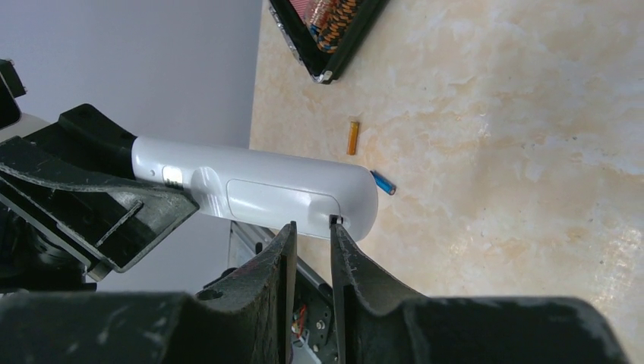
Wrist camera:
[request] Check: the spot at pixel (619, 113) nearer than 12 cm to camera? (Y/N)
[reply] N
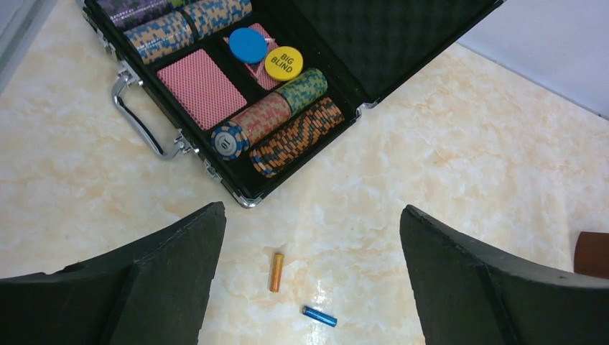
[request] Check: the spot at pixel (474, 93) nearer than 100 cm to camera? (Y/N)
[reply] Y
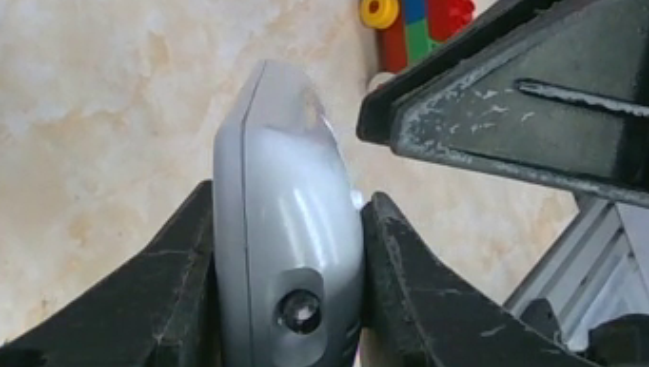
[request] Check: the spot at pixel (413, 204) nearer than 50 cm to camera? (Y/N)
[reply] N
